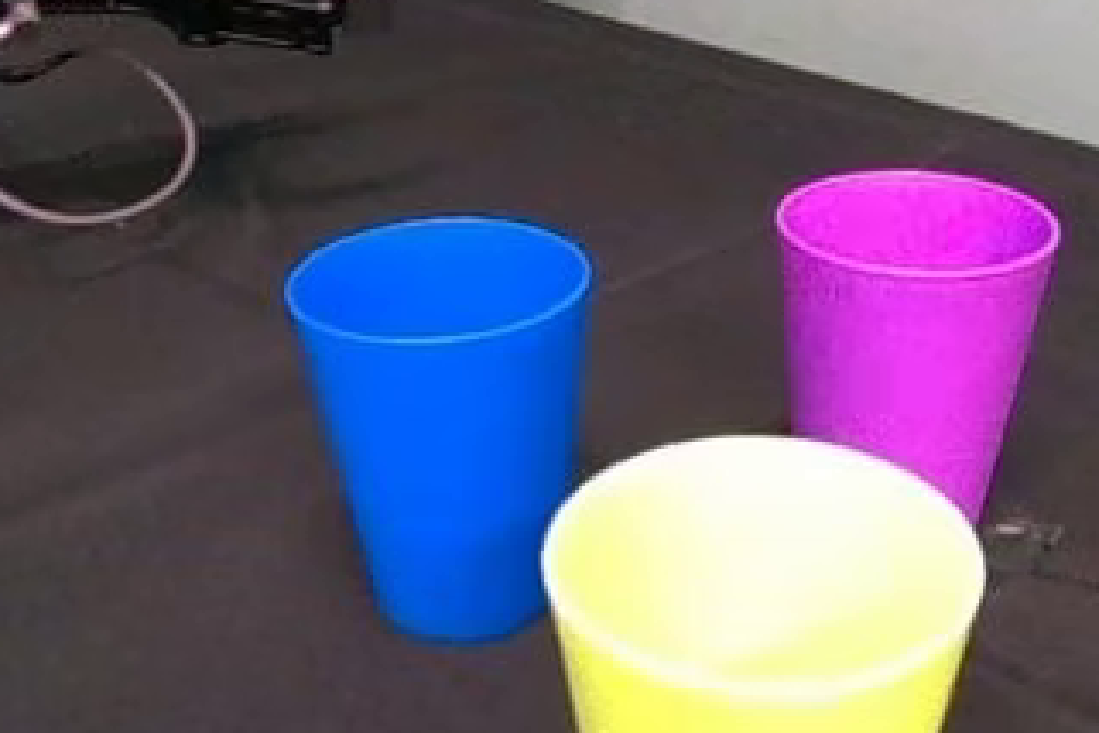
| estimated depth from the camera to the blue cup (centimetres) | 27.4 |
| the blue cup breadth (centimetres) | 5.3 |
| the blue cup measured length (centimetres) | 9.4 |
